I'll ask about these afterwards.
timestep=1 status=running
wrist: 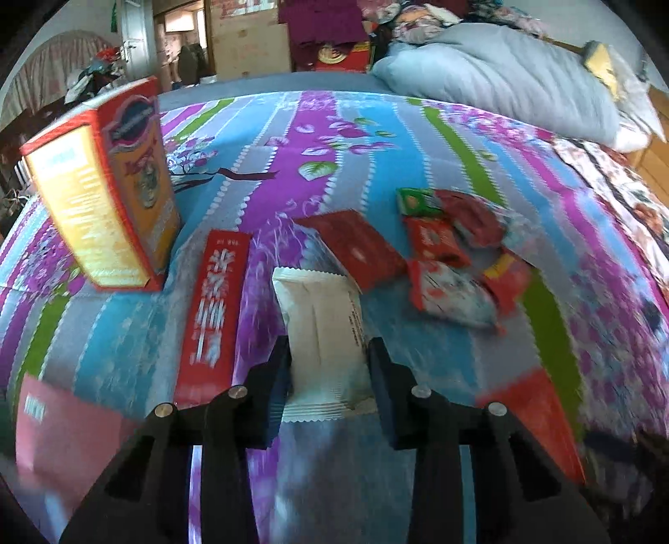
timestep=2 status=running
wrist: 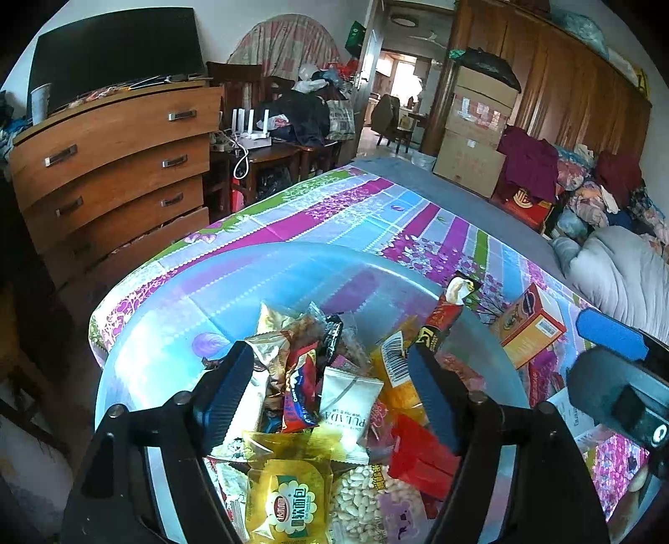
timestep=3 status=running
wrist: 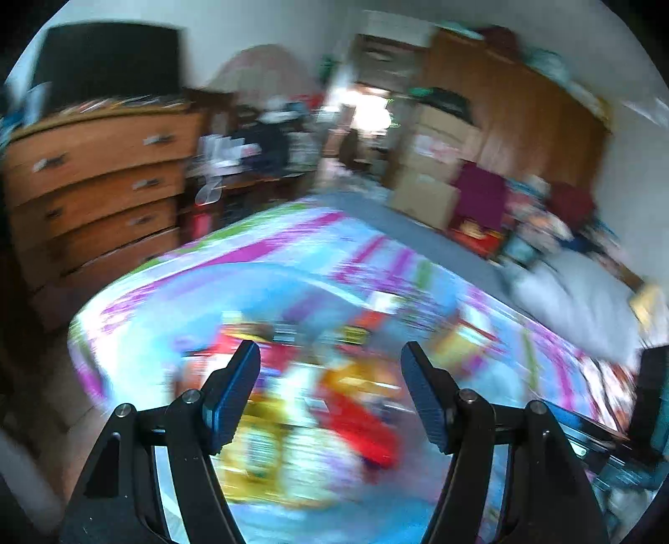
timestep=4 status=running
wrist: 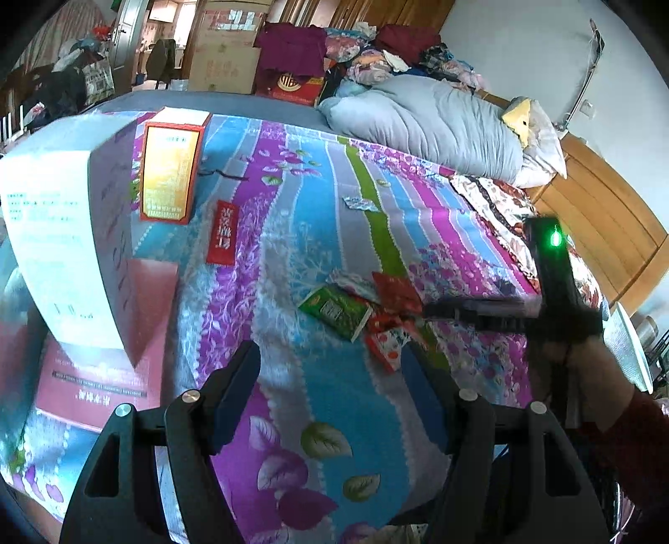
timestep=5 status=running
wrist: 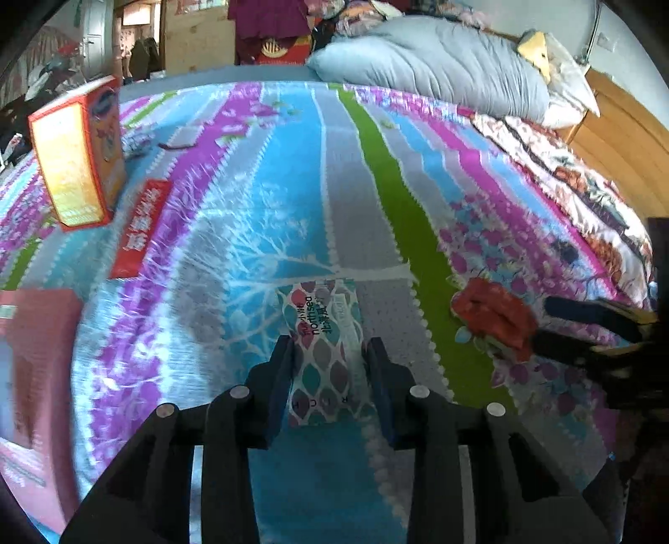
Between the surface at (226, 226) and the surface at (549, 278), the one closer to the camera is the surface at (226, 226).
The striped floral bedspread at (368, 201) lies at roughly 9.9 in from the camera.
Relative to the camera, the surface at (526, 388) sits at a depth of 5.5 in.
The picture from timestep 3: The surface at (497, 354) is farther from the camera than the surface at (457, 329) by 7.1 in.
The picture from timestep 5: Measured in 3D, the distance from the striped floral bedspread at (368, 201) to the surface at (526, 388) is 8.8 in.
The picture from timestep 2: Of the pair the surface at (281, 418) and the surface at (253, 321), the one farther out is the surface at (253, 321).
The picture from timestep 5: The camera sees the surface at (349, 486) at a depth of 4.0 in.
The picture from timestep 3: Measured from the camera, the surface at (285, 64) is 63.4 in away.
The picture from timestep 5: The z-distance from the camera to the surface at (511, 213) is 12.2 in.
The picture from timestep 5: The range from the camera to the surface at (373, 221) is 9.1 in.
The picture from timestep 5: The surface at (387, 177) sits 11.4 in from the camera.
